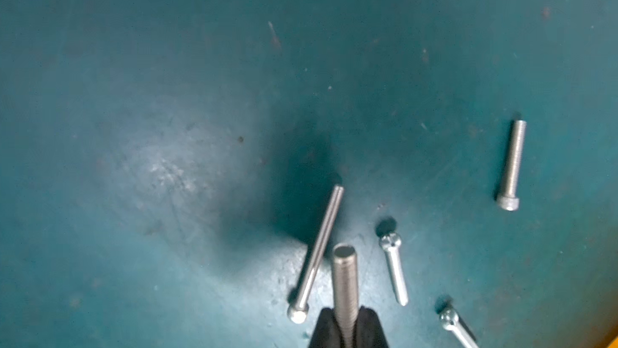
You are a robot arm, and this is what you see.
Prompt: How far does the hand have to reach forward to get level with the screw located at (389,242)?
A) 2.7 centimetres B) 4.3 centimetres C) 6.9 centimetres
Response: A

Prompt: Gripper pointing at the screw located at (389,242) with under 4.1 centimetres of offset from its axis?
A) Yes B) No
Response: A

